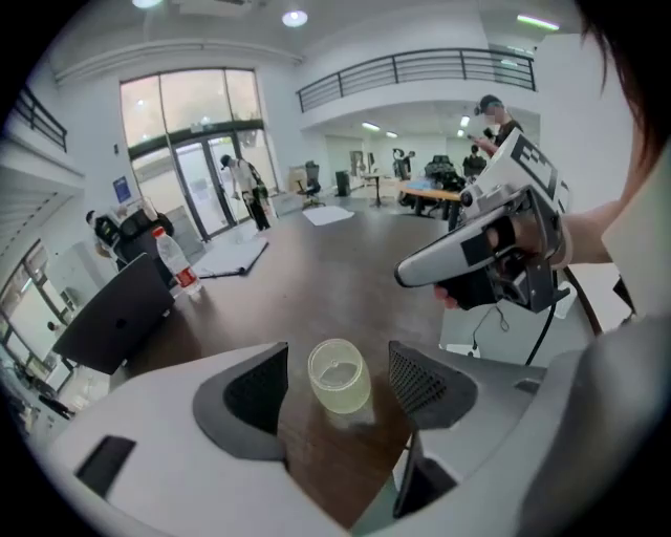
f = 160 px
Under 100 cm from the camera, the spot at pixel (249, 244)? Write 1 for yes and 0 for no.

1

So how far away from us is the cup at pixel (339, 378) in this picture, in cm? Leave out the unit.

20.4

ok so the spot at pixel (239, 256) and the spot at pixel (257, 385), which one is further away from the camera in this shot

spot at pixel (239, 256)

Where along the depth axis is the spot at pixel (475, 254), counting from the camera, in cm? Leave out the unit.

9.2

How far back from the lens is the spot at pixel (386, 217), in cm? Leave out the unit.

71.0

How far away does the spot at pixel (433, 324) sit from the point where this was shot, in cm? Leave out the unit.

25.8

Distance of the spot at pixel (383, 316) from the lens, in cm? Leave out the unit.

29.1

